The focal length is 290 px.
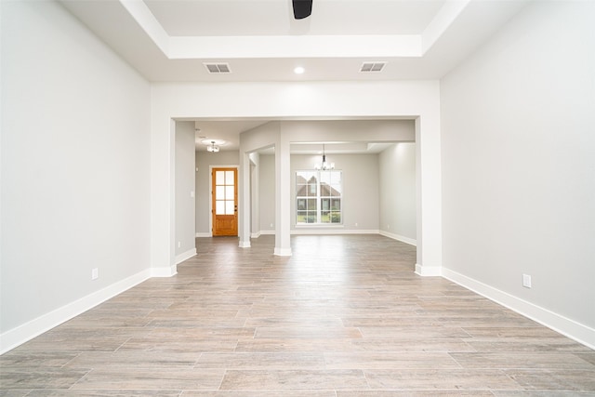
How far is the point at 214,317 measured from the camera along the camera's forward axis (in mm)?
2670

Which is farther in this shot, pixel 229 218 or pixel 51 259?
pixel 229 218

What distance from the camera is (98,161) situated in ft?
10.1

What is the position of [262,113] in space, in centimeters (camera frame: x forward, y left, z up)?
(423, 51, 125)

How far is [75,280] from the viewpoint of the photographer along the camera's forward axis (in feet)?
8.99

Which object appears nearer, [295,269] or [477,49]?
[477,49]

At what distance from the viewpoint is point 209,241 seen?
8.54 metres

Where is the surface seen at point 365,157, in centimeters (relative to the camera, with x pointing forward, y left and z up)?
(1052, -250, 150)

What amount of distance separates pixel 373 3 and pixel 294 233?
8032 mm

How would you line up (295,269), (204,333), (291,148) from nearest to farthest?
(204,333) → (295,269) → (291,148)

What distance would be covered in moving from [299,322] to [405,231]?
21.0ft

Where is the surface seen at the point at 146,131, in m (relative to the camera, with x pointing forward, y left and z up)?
(4.13, 2.18, 0.96)

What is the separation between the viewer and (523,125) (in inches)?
106

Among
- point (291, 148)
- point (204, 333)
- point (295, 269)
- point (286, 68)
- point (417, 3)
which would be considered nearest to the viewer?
point (204, 333)

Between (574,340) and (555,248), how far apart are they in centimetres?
69

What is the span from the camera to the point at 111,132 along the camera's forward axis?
3332 mm

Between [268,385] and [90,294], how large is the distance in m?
2.32

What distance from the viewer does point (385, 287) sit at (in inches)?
141

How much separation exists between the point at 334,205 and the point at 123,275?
7900 mm

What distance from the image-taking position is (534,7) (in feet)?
8.38

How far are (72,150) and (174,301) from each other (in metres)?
1.82

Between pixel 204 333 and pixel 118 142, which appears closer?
pixel 204 333

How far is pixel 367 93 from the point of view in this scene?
422cm
